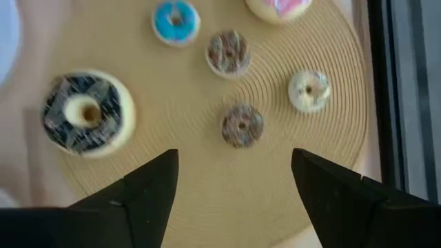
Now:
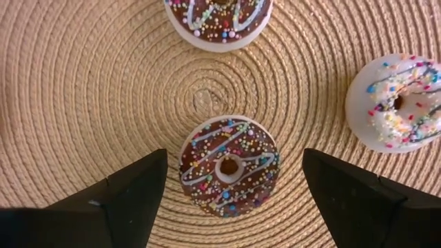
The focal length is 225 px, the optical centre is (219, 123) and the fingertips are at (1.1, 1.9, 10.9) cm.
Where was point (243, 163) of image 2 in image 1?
[248, 123]
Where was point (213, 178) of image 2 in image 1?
[237, 129]
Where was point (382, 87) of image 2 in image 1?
[299, 83]
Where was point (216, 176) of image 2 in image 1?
[237, 129]
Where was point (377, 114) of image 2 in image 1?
[299, 94]
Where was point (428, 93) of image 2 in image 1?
[318, 84]
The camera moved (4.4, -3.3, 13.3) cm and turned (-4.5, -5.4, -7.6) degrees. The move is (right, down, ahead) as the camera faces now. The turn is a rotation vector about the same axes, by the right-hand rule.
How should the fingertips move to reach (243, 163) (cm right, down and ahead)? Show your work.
Same point in image 1: (248, 123)
Lens distortion: small
With the camera's turn undone = (248, 123) rotated by (4.5, 5.4, 7.6) degrees = (271, 111)
Disparity in y = 111 − 163 = -52 px
Pixels from centre = 111 − 123 = -12 px
Depth = (focal length × move down − pixels from centre × move ahead) / disparity = (225 × (-3.3) − (-12) × 13.3) / (-52) = (-742.5 − (-159.6)) / (-52) = -582.9 / (-52) = 11.2 cm
Right of the camera = (x − centre x) × depth / focal length = (243 − 219) × 11.2 / 225 = 1.2 cm
Down from the camera = (y − centre y) × depth / focal length = (163 − 123) × 11.2 / 225 = 2.0 cm
Offset = (right, down, depth) − fingertips = (1.2, 2.0, 11.2) − (1.1, 1.9, 10.9) = (0.1, 0.1, 0.3) cm
Would the fingertips close on that exact spot? yes
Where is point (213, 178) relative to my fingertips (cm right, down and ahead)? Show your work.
Same point in image 1: (237, 129)
Lens distortion: small
With the camera's turn undone = (237, 129) rotated by (4.5, 5.4, 7.6) degrees = (259, 115)
Disparity in y = 115 − 178 = -63 px
Pixels from centre = 115 − 123 = -8 px
Depth = (focal length × move down − pixels from centre × move ahead) / disparity = (225 × (-3.3) − (-8) × 13.3) / (-63) = (-742.5 − (-106.4)) / (-63) = -636.1 / (-63) = 10.1 cm
Right of the camera = (x − centre x) × depth / focal length = (213 − 219) × 10.1 / 225 = -0.3 cm
Down from the camera = (y − centre y) × depth / focal length = (178 − 123) × 10.1 / 225 = 2.5 cm
Offset = (right, down, depth) − fingertips = (-0.3, 2.5, 10.1) − (1.1, 1.9, 10.9) = (-1.4, 0.6, -0.8) cm
Would the fingertips close on that exact spot? yes
